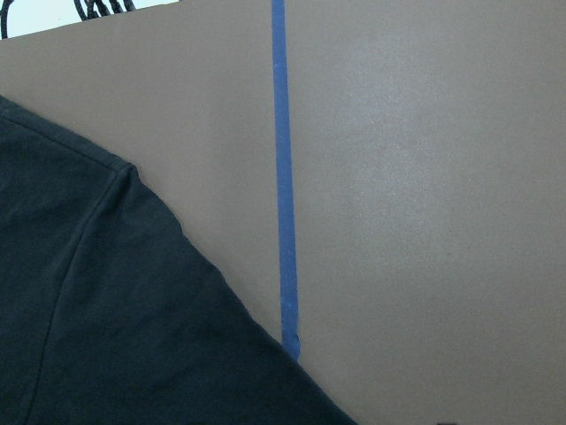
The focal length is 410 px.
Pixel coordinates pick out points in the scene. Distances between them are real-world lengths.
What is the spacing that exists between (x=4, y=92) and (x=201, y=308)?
0.261 meters

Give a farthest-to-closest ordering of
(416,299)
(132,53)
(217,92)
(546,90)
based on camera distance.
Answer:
(132,53), (217,92), (546,90), (416,299)

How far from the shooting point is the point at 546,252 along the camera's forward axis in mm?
215

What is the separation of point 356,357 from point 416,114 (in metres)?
0.152

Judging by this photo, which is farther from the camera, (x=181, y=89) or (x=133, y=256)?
(x=181, y=89)

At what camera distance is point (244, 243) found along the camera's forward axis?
0.820 feet

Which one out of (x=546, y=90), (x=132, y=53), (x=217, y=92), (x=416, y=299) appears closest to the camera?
(x=416, y=299)

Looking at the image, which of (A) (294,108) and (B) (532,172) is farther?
(A) (294,108)

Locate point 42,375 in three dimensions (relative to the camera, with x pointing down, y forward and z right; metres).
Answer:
(0.097, 0.241, -0.143)

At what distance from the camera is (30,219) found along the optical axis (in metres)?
0.285

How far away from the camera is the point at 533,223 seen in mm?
222

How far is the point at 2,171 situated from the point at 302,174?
0.747 ft

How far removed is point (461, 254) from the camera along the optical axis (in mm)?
223

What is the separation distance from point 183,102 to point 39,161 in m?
0.115

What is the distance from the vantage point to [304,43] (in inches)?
11.68

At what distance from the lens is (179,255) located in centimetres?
25.4

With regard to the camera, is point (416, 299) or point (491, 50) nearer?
point (416, 299)

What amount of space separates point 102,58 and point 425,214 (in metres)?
0.278

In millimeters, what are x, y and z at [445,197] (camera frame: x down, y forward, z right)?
(-8, 237, 93)

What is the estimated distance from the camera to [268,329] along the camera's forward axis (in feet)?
0.750

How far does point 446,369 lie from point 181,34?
29.7cm

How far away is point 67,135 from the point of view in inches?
11.88

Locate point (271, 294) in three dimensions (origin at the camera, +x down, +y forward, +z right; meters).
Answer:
(0.048, 0.235, -0.007)
